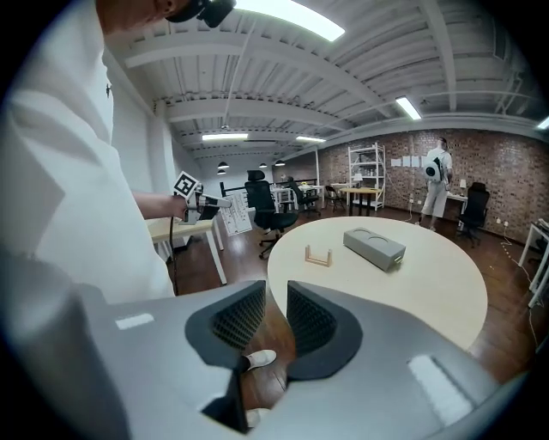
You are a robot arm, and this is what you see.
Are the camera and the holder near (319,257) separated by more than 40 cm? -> yep
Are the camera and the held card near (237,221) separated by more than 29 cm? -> yep
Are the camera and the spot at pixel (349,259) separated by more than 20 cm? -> yep
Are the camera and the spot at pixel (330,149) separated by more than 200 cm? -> yep
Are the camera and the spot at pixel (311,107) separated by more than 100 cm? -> yep
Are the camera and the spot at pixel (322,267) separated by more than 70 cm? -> nope
